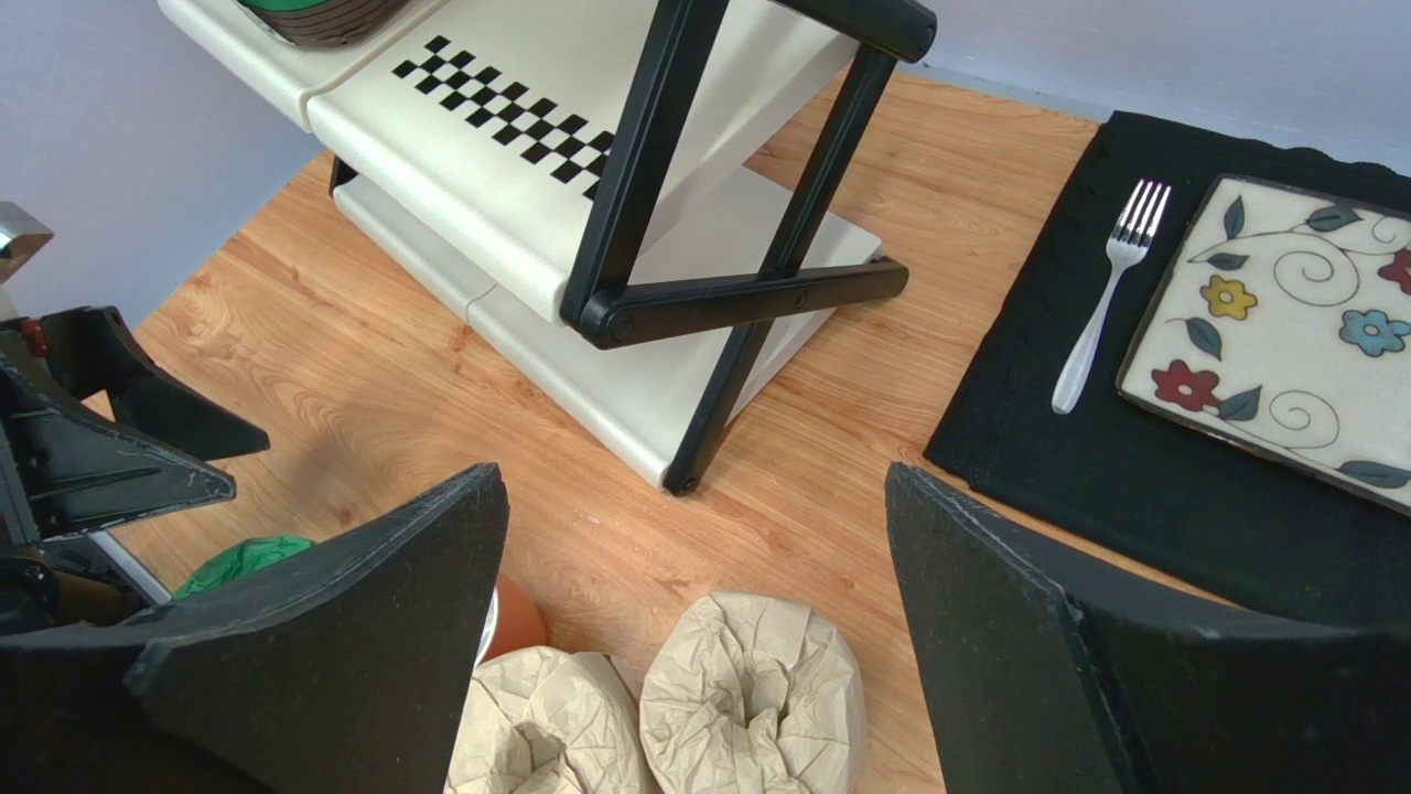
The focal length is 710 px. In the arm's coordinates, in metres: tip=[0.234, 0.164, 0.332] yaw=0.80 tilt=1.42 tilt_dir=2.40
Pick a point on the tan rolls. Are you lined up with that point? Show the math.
Tan rolls: pixel (754, 711)
Where the gripper would land if lowered straight down: (772, 657)
Gap right in the image ≈ -0.011 m
Gap up in the image ≈ -0.020 m
Image right, in the arm's axes = (cos(yaw), sin(yaw)) = (cos(0.80), sin(0.80)) = (0.697, 0.717)
Image up, in the arm's axes = (-sin(yaw), cos(yaw)) = (-0.717, 0.697)
Move = gap right × image right + gap up × image up = -0.011 × (0.697, 0.717) + (-0.020) × (-0.717, 0.697) = (0.007, -0.022) m
Goal = tip + move = (0.234, 0.164) + (0.007, -0.022) = (0.241, 0.142) m
Length of the move = √(0.007² + (-0.022)²) = 0.023 m
Lined up (within 0.02 m)? 0.023 ≥ 0.02, so no
